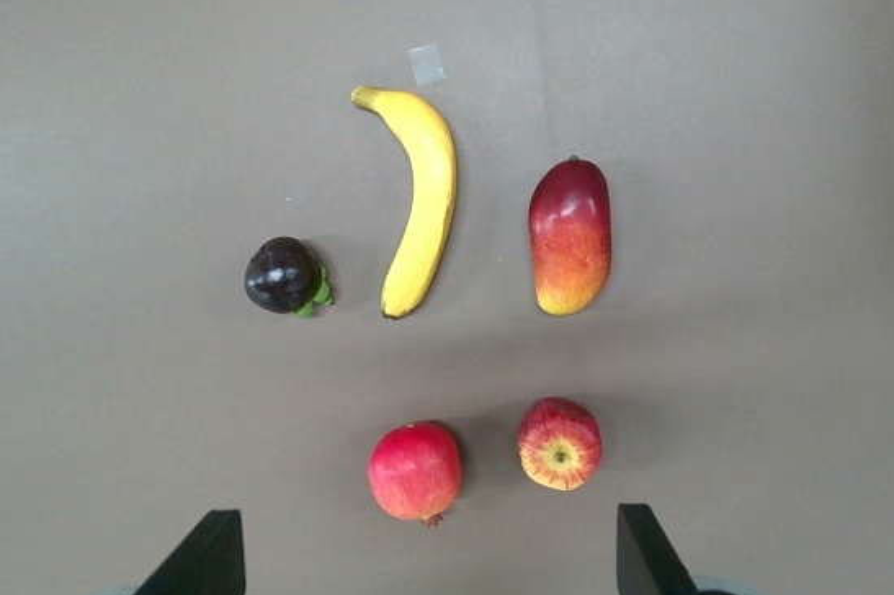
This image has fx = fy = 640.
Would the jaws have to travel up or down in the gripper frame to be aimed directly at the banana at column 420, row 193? Up
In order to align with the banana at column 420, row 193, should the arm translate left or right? Left
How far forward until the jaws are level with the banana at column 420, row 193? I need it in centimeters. Approx. 34.7 cm
